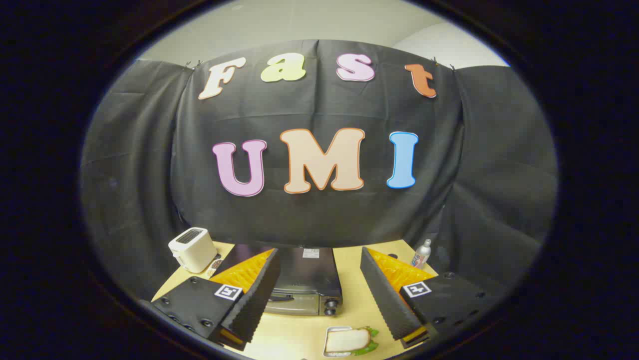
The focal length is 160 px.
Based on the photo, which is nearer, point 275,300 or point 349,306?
point 275,300

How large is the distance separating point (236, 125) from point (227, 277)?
772 mm

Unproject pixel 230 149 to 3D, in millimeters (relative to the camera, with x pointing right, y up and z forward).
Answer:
(-442, 204, 671)

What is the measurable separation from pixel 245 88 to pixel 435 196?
1222 millimetres

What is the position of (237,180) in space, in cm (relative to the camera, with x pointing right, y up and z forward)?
(-40.9, 3.2, 70.9)

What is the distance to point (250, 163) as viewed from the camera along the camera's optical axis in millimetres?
690

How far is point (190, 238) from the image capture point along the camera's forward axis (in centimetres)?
48.4

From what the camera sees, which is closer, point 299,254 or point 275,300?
point 275,300

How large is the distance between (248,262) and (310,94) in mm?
742

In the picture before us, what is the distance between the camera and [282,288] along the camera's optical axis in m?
0.300

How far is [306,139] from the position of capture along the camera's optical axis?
66.6 cm

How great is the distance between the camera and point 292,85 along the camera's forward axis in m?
0.605

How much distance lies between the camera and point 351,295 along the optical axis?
44.8 cm

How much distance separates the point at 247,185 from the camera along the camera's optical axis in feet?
2.350

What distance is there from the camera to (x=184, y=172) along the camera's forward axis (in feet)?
2.212

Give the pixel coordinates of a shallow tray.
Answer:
(330,329)

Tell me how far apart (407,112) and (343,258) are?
859 millimetres
